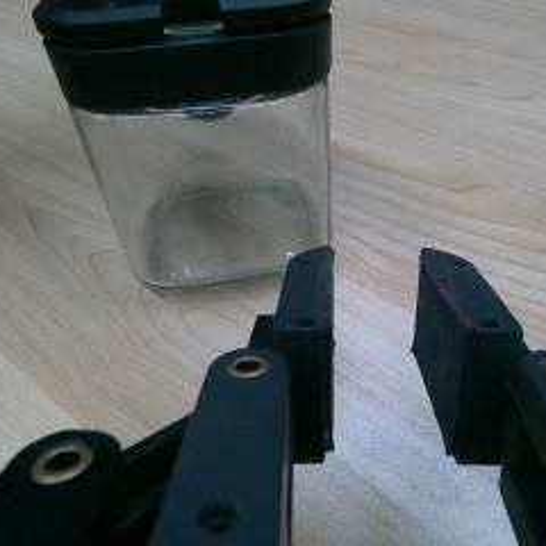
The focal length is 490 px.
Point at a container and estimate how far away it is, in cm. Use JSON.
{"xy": [189, 76], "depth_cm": 11.8}
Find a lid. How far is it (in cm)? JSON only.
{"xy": [144, 53], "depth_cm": 11.2}
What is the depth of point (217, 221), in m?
0.154
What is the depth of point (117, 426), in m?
0.137
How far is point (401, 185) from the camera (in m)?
0.220
